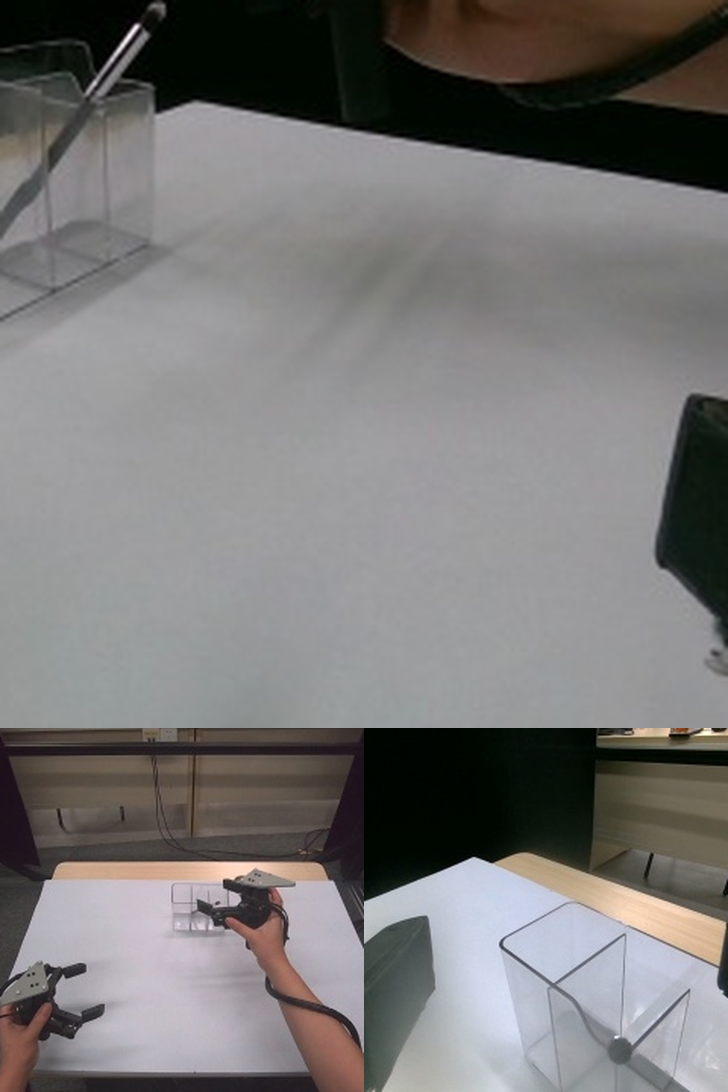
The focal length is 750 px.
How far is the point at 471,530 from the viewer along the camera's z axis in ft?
0.82

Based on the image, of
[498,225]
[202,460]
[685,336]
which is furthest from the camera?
[498,225]

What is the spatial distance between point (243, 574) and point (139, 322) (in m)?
0.16

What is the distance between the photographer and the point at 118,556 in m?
0.21

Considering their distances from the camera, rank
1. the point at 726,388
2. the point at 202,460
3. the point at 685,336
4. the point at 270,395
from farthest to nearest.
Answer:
1. the point at 685,336
2. the point at 726,388
3. the point at 270,395
4. the point at 202,460

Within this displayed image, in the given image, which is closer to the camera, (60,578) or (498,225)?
(60,578)

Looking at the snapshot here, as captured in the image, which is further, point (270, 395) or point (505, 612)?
point (270, 395)

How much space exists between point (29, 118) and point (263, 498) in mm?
186

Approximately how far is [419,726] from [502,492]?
0.10 m

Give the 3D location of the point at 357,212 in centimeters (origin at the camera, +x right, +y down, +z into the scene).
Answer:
(-0.6, -9.8, 49.2)

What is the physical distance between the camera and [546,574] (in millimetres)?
239

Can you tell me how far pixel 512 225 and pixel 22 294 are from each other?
0.31m

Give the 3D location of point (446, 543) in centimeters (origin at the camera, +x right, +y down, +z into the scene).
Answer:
(2.5, 5.6, 24.2)

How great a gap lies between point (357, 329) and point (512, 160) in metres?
0.35

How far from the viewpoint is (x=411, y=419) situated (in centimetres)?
29.8

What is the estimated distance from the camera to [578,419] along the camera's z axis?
12.53 inches

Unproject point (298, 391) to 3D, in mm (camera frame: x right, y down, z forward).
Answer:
(-27, 11, 303)

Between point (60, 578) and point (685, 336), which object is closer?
point (60, 578)

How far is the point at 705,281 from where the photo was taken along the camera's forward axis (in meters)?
0.47

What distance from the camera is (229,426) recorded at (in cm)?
27.5

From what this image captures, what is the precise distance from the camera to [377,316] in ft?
1.22

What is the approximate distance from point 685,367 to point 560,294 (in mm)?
77

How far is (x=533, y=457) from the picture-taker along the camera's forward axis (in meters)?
0.29
